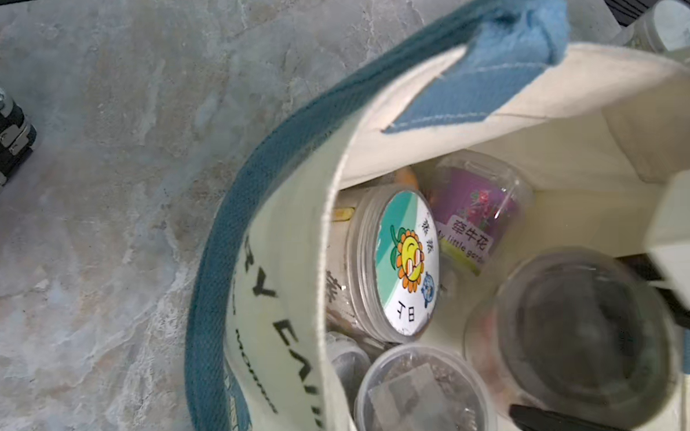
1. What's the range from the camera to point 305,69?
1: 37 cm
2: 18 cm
1
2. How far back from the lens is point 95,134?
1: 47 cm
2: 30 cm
2
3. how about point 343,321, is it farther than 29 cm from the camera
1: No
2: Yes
1
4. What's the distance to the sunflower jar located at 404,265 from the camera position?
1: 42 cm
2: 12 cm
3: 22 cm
3
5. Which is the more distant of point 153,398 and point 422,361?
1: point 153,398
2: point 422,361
1
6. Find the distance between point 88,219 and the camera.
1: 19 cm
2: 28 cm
2
